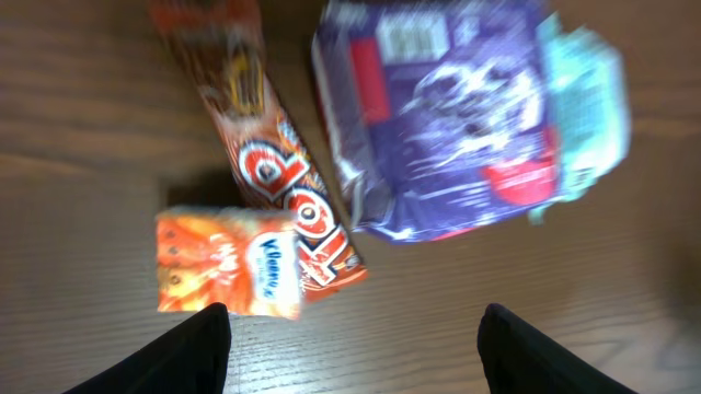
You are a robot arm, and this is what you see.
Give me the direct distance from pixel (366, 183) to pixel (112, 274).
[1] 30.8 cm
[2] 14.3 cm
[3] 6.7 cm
[2] 14.3 cm
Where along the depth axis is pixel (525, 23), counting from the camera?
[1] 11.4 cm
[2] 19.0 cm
[2] 19.0 cm
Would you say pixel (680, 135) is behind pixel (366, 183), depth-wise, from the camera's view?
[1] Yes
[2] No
[1] Yes
